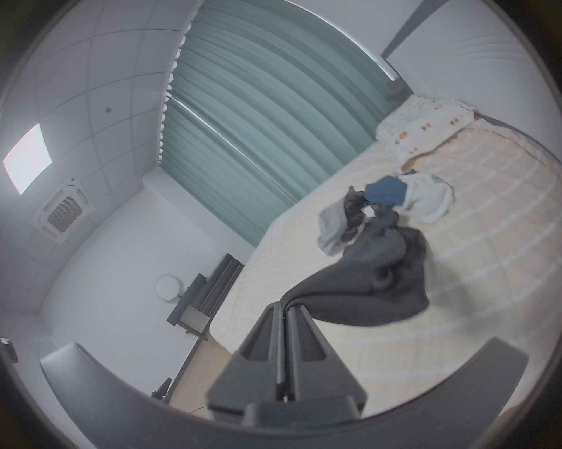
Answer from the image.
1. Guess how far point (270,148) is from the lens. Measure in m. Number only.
1.667
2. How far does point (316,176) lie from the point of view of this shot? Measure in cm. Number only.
169.6
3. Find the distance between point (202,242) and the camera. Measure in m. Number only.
2.951
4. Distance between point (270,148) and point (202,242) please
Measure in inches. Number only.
92.5
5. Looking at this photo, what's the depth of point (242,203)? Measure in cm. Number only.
247.0
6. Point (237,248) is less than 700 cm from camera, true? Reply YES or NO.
YES.
